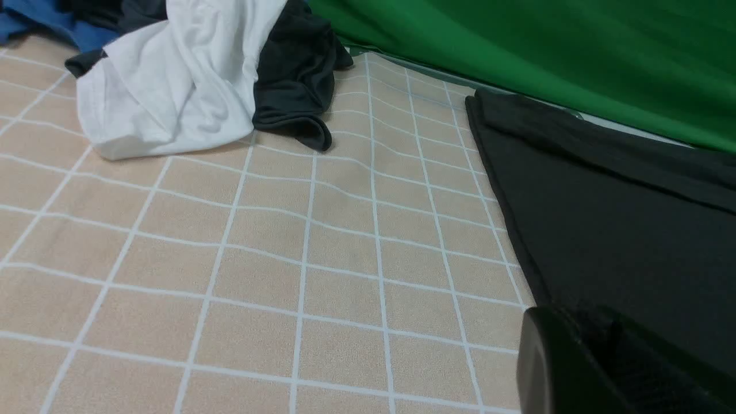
[request] Going by depth from the camera, is point (407, 26) the nearer one relative to point (274, 61)? Return a boolean.
[reply] false
[request] In this picture, how far from the camera is point (176, 137)? No need to be exact.
[reply] 36 cm
[request] What depth would a depth sensor at the camera report for point (704, 156)? No need to be exact.
[reply] 67 cm
[request] does the camera sit more than 47 cm from point (632, 18)
Return a boolean.
[reply] true
[request] Is point (490, 359) set back farther from the camera than point (685, 288)? Return a boolean.
[reply] false
[request] Measure point (274, 61) to point (704, 156), straight line. No need to be exact.
[reply] 56 cm
[request] How distant is point (407, 26) from point (490, 359)? No need to be exact.
[reply] 43 cm
